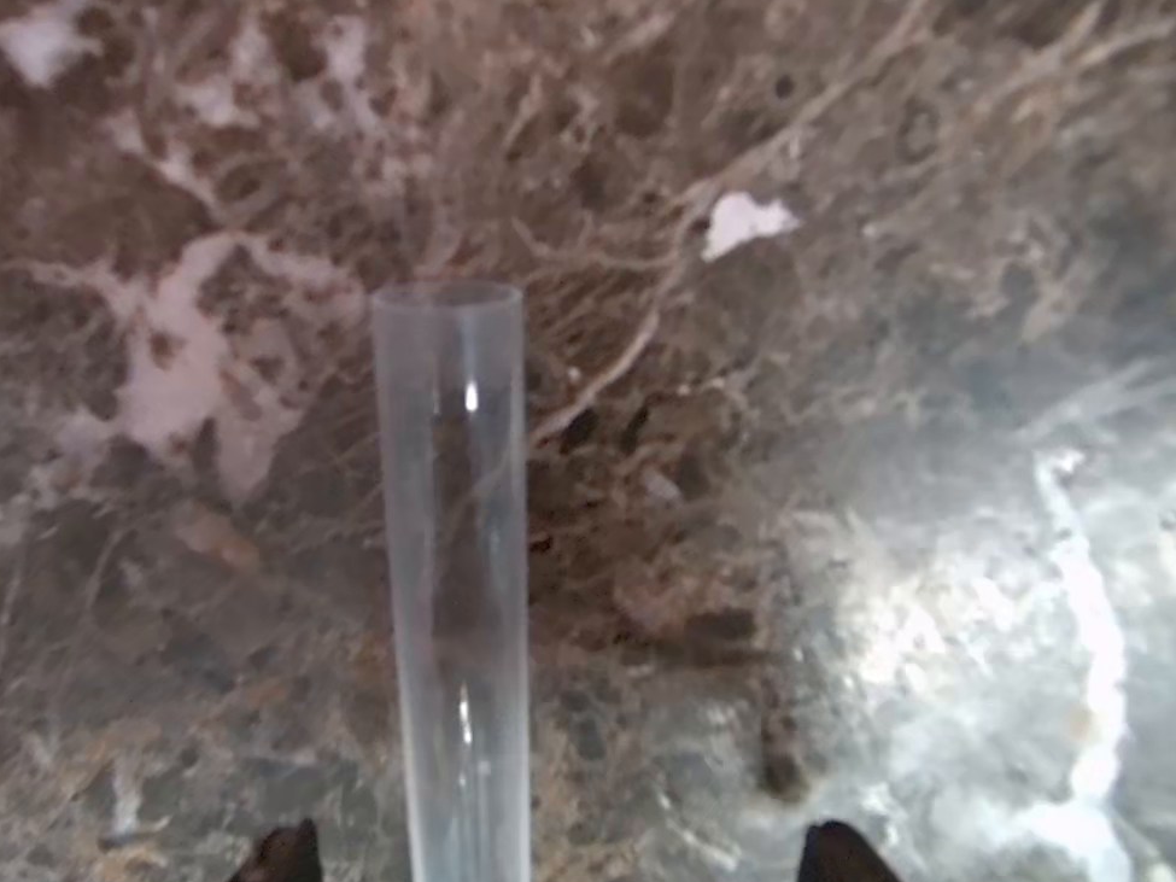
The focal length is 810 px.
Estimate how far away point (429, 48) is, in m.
0.082
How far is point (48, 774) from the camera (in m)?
0.113
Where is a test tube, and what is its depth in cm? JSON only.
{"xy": [451, 384], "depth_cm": 9.1}
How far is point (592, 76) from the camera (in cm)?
8.2
